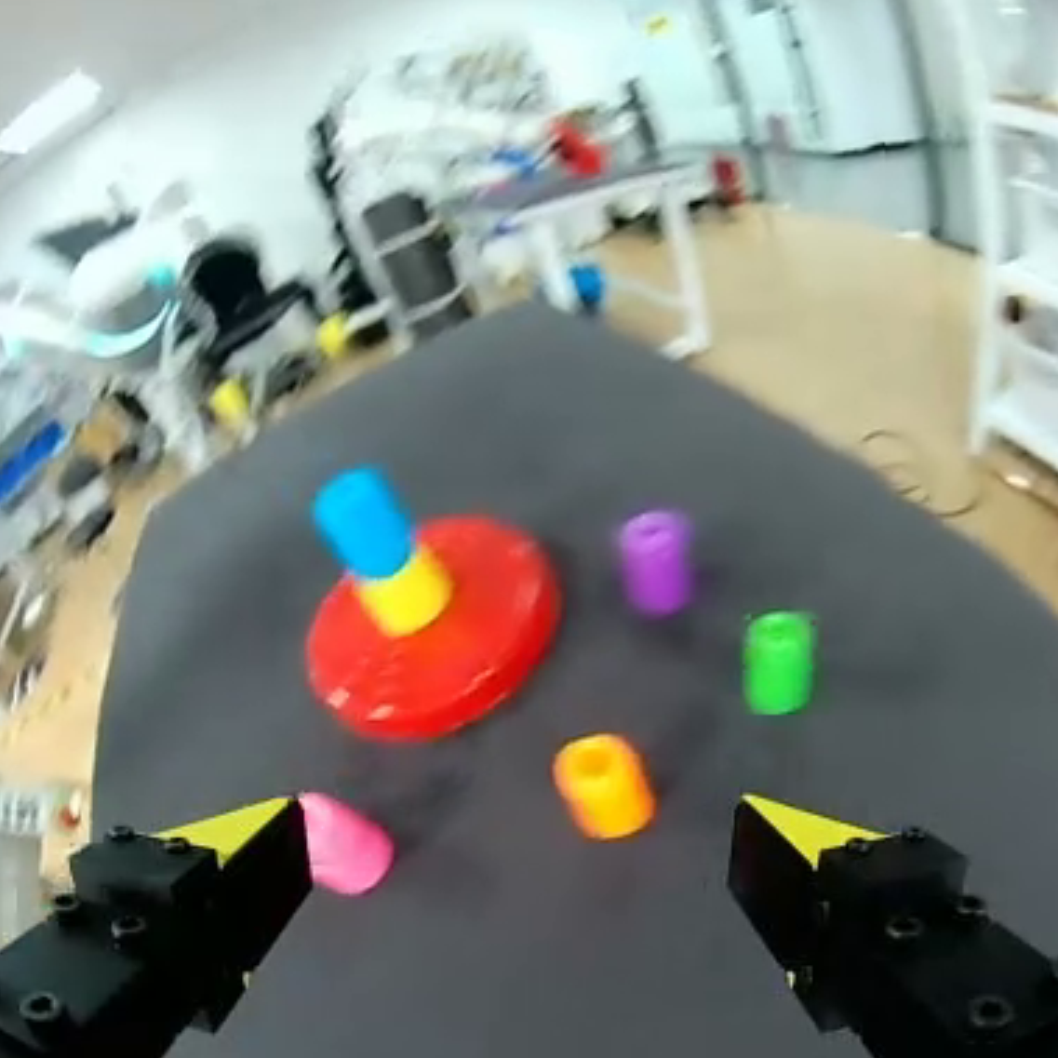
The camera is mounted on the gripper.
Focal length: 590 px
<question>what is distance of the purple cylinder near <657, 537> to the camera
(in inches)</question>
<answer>The purple cylinder near <657, 537> sits about 12.7 in away.</answer>
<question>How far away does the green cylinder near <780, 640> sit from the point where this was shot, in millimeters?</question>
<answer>Roughly 256 mm from the viewpoint.</answer>
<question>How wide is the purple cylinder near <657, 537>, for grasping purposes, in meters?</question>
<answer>Something like 0.041 m.</answer>
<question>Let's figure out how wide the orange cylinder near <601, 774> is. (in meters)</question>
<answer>Something like 0.038 m.</answer>
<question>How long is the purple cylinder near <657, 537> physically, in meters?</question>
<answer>I'd say 0.062 m.</answer>
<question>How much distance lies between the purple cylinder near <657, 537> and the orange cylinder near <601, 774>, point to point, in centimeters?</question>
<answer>Around 13.9 cm.</answer>
